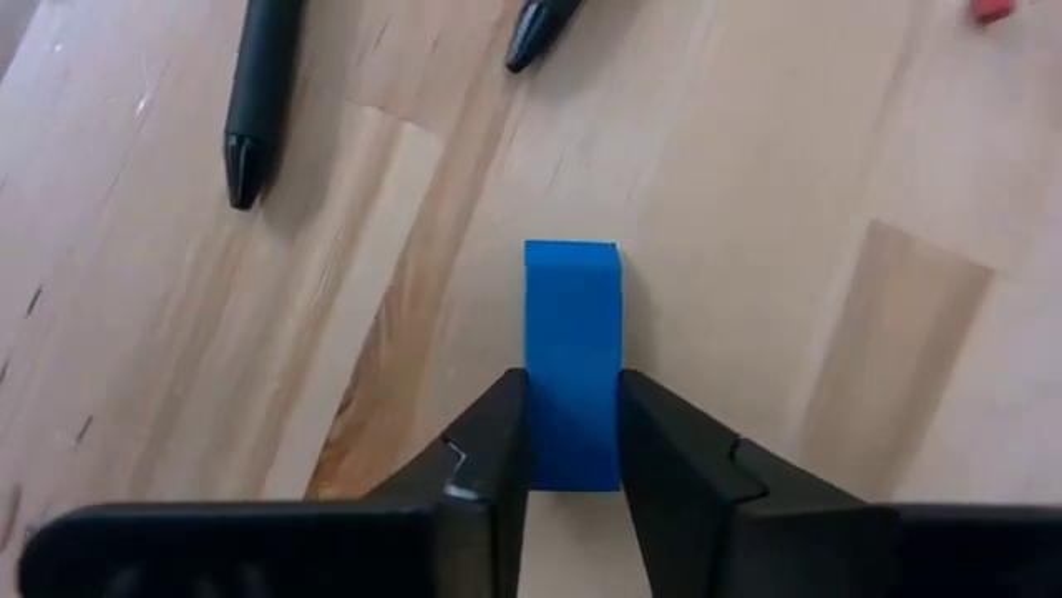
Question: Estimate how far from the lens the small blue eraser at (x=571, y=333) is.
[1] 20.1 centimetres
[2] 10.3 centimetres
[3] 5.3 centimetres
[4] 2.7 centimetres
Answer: [2] 10.3 centimetres

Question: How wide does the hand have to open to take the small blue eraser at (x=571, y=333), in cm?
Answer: 1.8 centimetres

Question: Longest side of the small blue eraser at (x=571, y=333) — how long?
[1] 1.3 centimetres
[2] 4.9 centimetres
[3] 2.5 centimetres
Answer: [2] 4.9 centimetres

